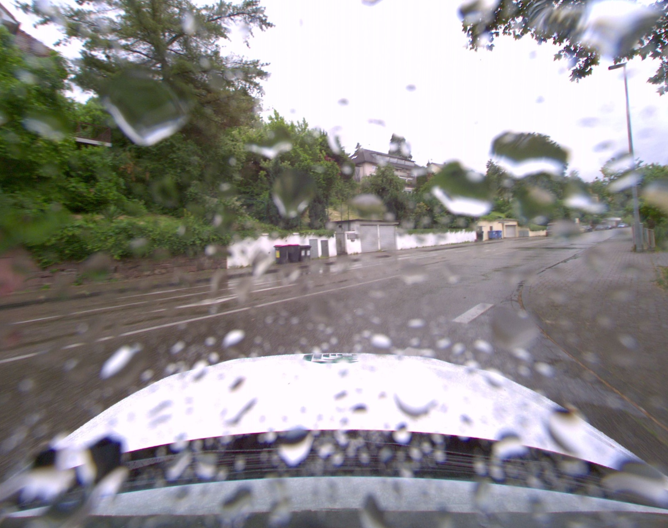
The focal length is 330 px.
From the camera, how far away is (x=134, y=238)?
1277cm

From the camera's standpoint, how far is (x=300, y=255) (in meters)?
19.5

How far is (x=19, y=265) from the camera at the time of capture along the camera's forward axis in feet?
34.7

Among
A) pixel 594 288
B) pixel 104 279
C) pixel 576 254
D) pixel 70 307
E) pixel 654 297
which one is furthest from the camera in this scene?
pixel 576 254

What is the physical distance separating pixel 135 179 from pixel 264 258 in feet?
25.9

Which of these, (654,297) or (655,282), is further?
(655,282)

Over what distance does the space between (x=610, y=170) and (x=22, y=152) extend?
133ft

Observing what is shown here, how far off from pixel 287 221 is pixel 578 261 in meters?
14.1

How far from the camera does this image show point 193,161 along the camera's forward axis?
1844 centimetres

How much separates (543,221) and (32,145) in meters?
79.7

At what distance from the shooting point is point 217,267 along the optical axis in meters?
16.0

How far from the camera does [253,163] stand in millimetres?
36023

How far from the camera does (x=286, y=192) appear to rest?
19763 mm

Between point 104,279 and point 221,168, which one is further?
point 221,168

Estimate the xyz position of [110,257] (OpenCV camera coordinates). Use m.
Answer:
(-8.40, -0.26, 12.32)

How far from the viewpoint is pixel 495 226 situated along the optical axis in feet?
173

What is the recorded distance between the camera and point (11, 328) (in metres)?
10.5

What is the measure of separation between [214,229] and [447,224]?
2728 centimetres

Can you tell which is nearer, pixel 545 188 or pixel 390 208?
pixel 390 208

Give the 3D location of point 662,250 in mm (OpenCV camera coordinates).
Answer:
(14017, -627, 14626)

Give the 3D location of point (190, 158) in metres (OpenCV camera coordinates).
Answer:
(-8.13, -5.88, 18.08)

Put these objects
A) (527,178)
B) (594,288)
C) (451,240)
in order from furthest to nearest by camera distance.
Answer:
(527,178) > (451,240) > (594,288)

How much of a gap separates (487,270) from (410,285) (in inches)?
167
